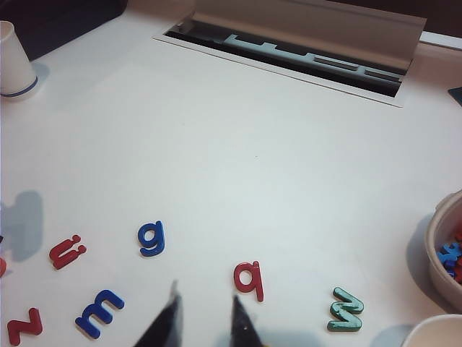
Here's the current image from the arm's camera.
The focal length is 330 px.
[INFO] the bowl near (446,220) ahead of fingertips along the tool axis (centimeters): 14.1
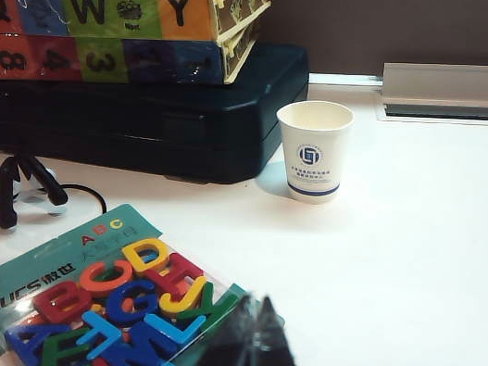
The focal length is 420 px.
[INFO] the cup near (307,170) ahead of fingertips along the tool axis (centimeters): 27.1
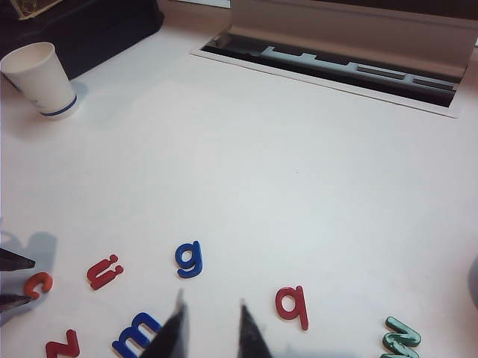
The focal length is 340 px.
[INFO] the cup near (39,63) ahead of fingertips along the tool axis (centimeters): 36.5
